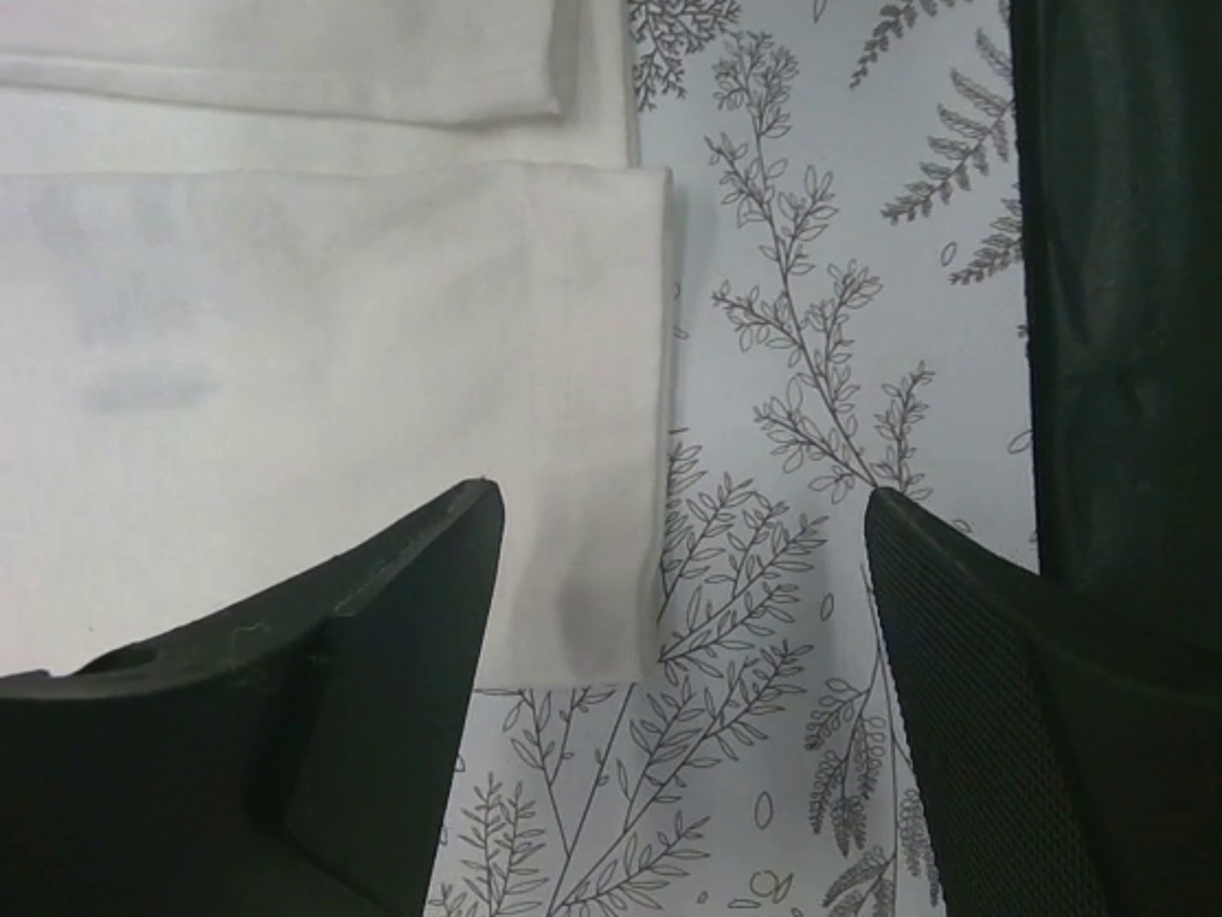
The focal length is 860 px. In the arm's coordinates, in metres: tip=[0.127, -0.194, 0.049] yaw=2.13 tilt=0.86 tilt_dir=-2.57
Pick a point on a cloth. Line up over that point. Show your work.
Cloth: at (255, 363)
Where the gripper would land: (681, 479)
Error right in the picture ≈ -0.093 m
Error up in the picture ≈ 0.024 m
Picture right, in the arm's axes = (cos(yaw), sin(yaw)) = (cos(2.13), sin(2.13)) = (-0.531, 0.848)
Picture up, in the arm's axes = (-sin(yaw), cos(yaw)) = (-0.848, -0.531)
Move = error right * picture right + error up * picture up = -0.093 * (-0.531, 0.848) + 0.024 * (-0.848, -0.531) = (0.029, -0.092) m
Target = tip + move = (0.127, -0.194) + (0.029, -0.092) = (0.156, -0.286) m
Distance to move = sqrt(0.029^2 + (-0.092)^2) = 0.096 m
Lined up before moving (within 0.02 m)? 0.096 >= 0.02, so no
